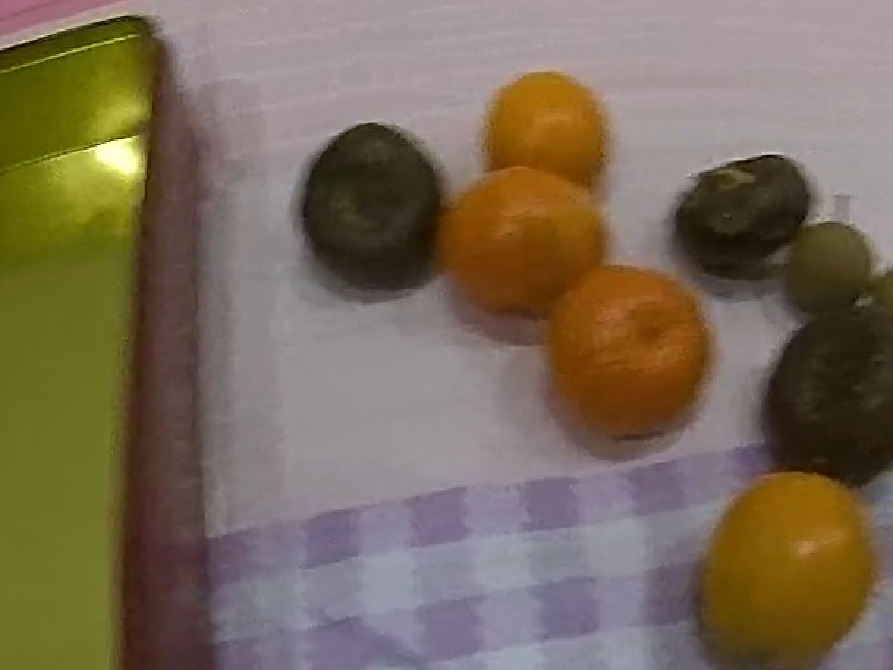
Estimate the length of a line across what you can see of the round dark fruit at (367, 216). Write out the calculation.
Physical size ≈ 4.3 cm
Edges: (353, 286), (386, 125)
Size in pixels = √((386 − 353)² + (286 − 125)²) = 164 px
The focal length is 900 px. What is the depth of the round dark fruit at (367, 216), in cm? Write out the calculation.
Distance from the camera = focal length × physical size ÷ size in pixels = 900 × 4.3 ÷ 164 = 23.6 cm
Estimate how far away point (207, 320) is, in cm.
23.7
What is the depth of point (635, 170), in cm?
25.5
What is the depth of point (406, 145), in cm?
22.3
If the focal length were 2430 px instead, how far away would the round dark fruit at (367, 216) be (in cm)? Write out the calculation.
Distance from the camera = focal length × physical size ÷ size in pixels = 2430 × 4.3 ÷ 164 = 63.7 cm
